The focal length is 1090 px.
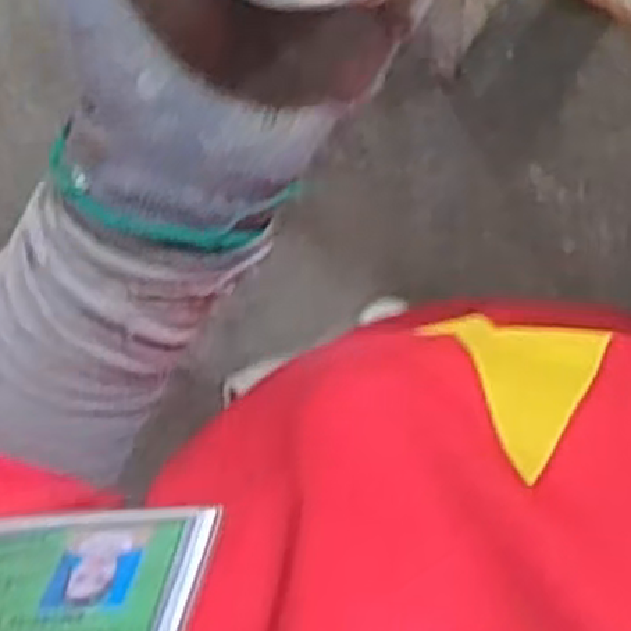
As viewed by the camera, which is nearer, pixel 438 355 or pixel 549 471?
pixel 549 471

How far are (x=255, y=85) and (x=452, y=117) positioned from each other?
1.219 metres

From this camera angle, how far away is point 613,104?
1414 mm

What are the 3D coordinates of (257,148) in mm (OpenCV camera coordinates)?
(-14, -41, 265)

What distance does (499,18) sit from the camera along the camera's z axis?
1411mm

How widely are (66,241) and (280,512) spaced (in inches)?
3.75

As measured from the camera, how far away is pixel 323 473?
0.302 m

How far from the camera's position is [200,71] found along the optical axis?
0.823 ft

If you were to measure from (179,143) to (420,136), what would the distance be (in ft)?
3.973

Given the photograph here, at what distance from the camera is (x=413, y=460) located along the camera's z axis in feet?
0.996

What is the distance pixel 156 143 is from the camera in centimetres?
26.2

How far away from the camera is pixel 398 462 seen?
11.94 inches

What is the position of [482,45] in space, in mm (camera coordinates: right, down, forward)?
(220, -356, 1425)

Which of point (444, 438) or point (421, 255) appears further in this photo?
point (421, 255)

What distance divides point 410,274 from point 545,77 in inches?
12.29

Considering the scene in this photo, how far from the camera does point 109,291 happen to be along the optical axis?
308 mm

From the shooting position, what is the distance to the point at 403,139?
144.6 cm

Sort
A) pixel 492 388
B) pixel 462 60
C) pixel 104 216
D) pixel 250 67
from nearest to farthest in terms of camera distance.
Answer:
1. pixel 250 67
2. pixel 104 216
3. pixel 492 388
4. pixel 462 60

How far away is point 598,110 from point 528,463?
3.922ft

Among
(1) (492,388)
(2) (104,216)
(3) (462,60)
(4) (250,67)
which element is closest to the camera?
(4) (250,67)

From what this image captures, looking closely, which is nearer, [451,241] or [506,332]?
[506,332]

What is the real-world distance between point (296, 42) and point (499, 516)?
132 millimetres

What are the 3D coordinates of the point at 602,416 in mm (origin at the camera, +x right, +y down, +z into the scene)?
(81, 28, 320)
